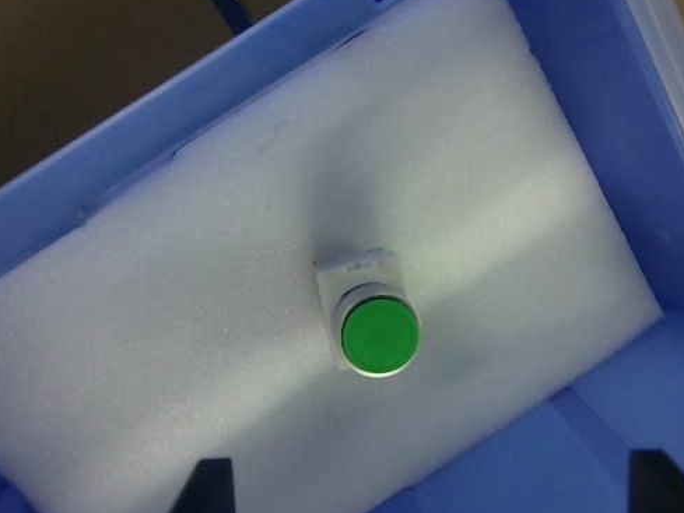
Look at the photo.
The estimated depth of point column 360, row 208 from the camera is 280 millimetres.
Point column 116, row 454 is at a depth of 297 millimetres.
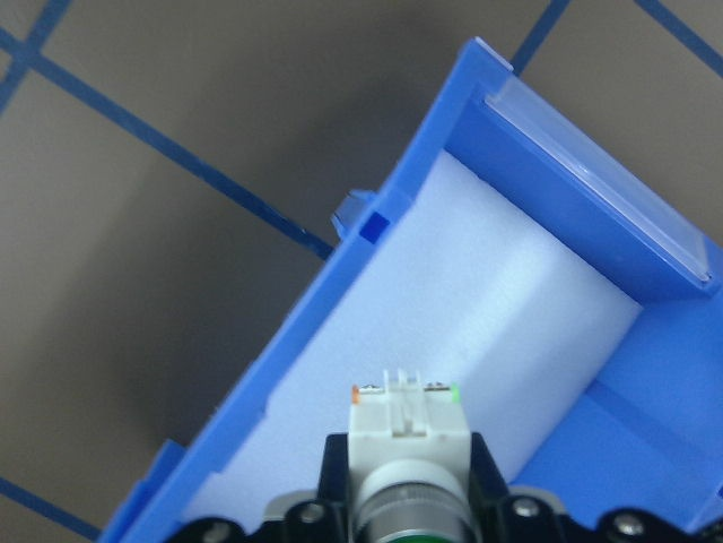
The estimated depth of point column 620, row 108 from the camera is 328 millimetres.
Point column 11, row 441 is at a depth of 322 millimetres.
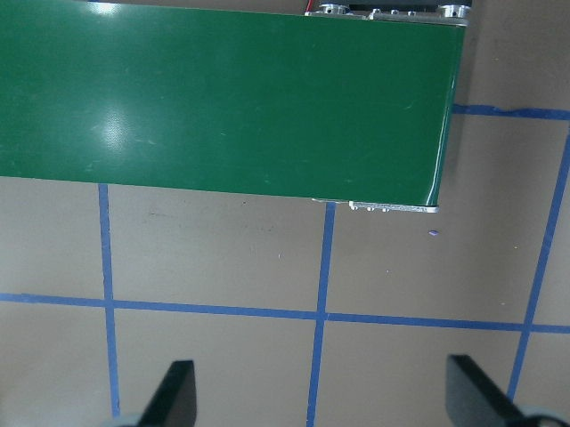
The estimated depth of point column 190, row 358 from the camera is 493 millimetres.
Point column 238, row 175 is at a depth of 362 millimetres.
